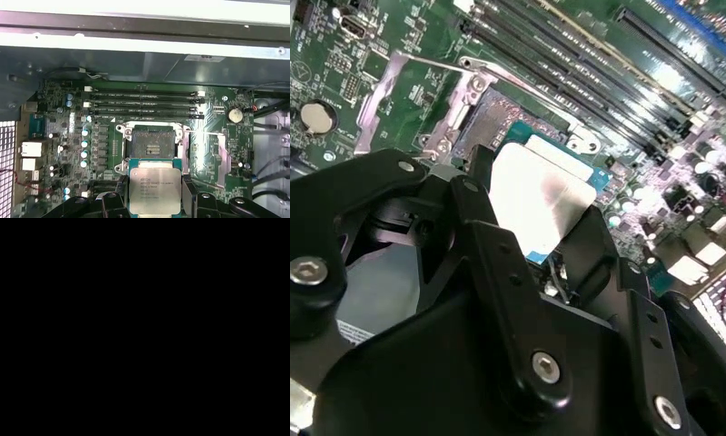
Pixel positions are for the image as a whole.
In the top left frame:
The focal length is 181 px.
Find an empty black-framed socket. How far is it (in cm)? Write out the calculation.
Position in the image: (153, 144)
Edge pixels: (131, 143), (174, 144)
Size in pixels = sqrt((174 - 131)^2 + (144 - 143)^2) = 43 px
Physical size ≈ 5.8 cm
Distance from the camera = focal length * physical size / size in pixels = 181 * 5.8 / 43 = 24.4 cm
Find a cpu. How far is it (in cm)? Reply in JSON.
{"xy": [154, 183], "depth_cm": 14.8}
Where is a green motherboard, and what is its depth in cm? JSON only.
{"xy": [59, 131], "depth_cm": 24.3}
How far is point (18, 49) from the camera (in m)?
0.124
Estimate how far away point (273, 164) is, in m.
0.269
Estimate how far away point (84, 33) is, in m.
0.098
